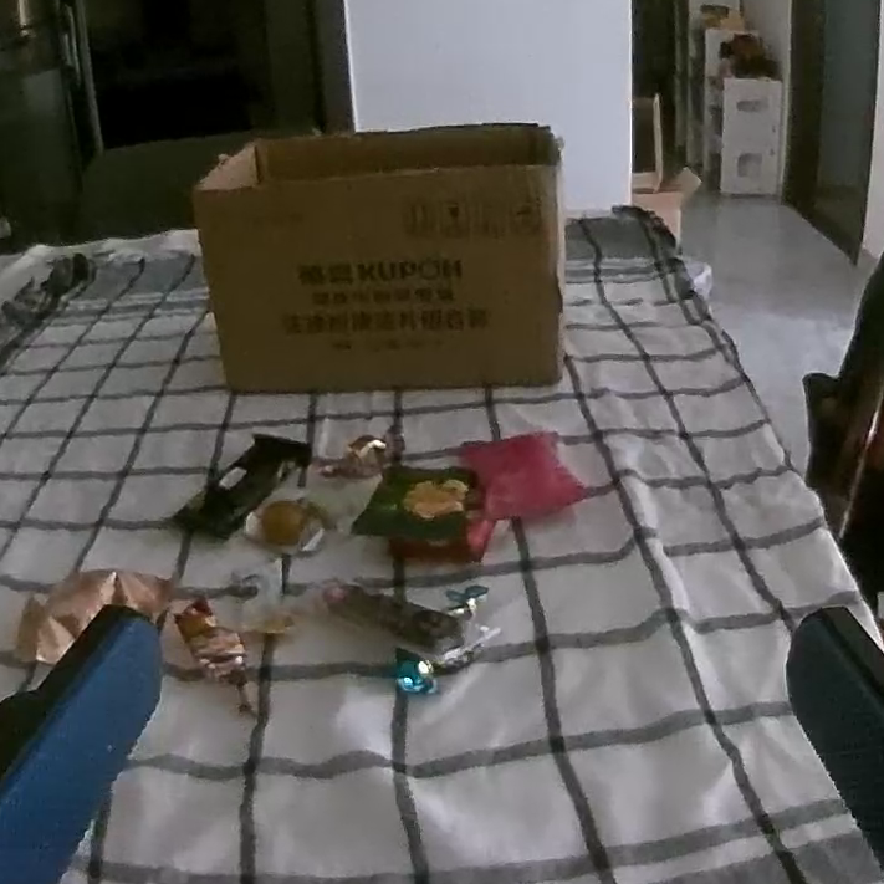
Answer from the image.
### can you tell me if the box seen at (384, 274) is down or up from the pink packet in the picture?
Up.

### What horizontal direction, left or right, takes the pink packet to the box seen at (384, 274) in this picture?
Left.

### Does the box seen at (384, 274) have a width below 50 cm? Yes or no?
Yes.

